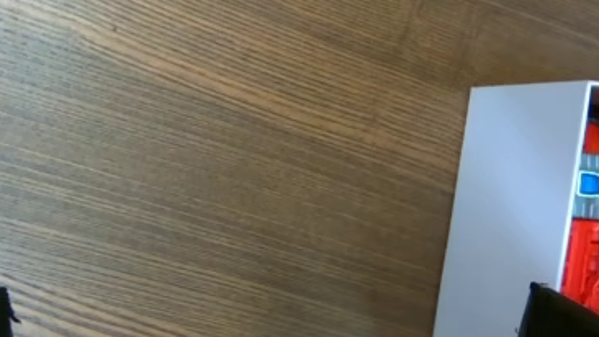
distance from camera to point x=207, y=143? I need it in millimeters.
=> 272 millimetres
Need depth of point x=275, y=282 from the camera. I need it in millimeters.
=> 288 millimetres
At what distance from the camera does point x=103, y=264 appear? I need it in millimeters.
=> 271 millimetres
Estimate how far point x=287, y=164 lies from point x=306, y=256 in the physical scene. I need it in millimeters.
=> 50 millimetres
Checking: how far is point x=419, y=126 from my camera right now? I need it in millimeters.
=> 291 millimetres
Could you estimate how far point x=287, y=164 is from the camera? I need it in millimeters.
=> 281 millimetres
